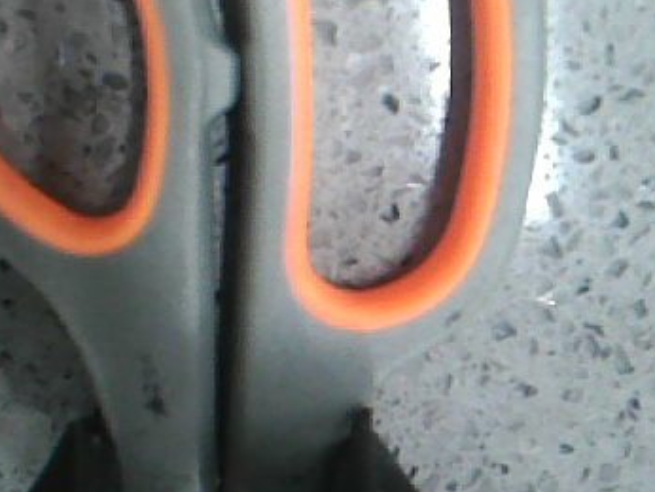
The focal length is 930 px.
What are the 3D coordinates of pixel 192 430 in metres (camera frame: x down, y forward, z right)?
(0.021, 0.105, -0.015)

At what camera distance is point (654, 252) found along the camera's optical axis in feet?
0.404

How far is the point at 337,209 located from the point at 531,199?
24mm

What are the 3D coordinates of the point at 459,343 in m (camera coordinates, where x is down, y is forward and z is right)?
(0.013, 0.123, 0.017)

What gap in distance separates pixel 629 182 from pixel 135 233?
62 millimetres

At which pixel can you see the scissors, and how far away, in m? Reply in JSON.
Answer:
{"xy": [190, 362], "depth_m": 0.103}

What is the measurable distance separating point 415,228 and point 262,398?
0.096 ft

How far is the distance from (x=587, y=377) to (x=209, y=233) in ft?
0.182

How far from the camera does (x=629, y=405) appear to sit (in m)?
0.128

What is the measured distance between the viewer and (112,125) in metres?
0.108

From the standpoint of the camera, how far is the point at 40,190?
10.9cm

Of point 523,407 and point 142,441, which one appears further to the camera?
point 523,407

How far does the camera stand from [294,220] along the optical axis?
0.340 ft

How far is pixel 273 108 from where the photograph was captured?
0.101m

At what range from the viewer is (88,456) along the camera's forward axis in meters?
0.100

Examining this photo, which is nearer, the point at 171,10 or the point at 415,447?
the point at 171,10

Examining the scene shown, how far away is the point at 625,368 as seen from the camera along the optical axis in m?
0.126
